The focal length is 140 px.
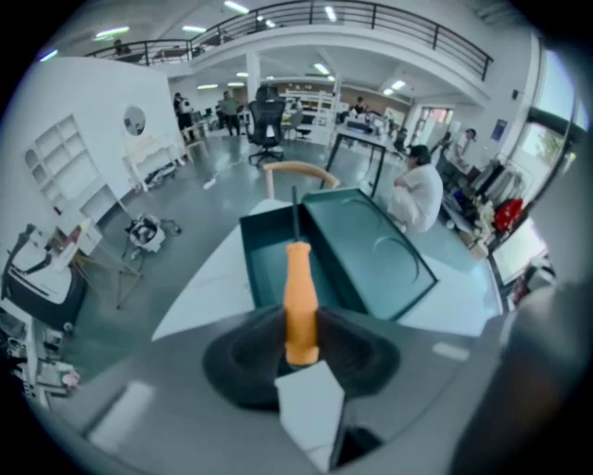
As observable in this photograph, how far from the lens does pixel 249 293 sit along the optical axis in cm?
21.0

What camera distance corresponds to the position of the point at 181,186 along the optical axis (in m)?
1.712

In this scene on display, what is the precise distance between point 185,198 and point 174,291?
1.281m

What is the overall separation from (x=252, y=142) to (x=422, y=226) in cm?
239.2

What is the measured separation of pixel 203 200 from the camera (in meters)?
1.493

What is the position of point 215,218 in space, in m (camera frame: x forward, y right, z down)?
(1.321, -0.845, -0.196)

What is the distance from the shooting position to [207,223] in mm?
1276

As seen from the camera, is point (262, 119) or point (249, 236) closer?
point (249, 236)

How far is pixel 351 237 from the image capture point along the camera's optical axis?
0.649 feet

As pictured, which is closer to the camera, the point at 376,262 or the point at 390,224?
the point at 376,262

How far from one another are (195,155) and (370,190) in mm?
3725

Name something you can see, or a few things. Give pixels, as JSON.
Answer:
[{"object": "orange screwdriver", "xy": [299, 305]}]

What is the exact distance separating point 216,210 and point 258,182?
2.254 feet

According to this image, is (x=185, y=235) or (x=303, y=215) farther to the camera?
(x=185, y=235)

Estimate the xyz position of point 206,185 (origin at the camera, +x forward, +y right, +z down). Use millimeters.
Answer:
(1695, -1277, -736)

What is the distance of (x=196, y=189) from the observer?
5.378 feet

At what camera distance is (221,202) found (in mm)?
1478

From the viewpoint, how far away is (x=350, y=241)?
0.192 m
